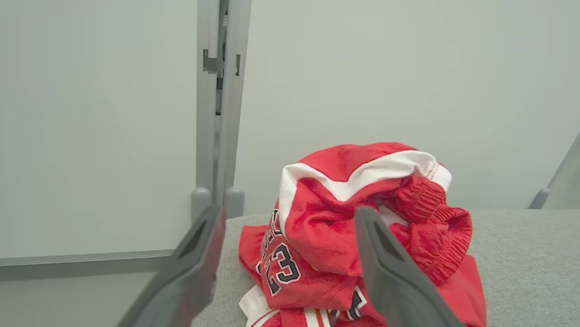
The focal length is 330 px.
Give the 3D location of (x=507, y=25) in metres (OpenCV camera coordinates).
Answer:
(0.419, -0.265, 0.650)

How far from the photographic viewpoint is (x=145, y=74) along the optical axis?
1.742 ft

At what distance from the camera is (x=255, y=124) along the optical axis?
2.034 feet

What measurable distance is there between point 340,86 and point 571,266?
43.4 cm

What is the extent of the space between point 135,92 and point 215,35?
0.161m

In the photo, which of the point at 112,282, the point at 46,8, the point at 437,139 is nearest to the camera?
the point at 46,8

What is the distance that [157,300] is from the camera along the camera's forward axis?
2.79 inches

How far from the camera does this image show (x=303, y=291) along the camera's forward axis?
20.0cm

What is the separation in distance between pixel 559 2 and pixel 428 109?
316 mm

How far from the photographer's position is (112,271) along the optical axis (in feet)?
2.196

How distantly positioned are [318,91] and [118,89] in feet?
1.131

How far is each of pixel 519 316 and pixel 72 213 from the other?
69.4 cm

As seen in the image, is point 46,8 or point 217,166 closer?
point 46,8

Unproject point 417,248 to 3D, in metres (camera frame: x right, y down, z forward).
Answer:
(0.079, 0.053, 0.202)

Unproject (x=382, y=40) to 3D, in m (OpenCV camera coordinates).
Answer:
(0.167, -0.219, 0.606)

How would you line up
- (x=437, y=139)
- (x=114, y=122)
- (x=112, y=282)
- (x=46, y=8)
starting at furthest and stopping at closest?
(x=437, y=139), (x=112, y=282), (x=114, y=122), (x=46, y=8)

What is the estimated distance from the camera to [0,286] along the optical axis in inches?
22.77

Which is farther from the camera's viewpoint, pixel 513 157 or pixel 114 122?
pixel 513 157

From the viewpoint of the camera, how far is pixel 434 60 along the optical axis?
64.8 cm

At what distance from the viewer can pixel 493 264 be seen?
33.6 cm

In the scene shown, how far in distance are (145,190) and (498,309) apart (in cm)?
57.8

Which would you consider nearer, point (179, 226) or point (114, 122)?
point (114, 122)

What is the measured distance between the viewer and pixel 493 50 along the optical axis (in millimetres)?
668
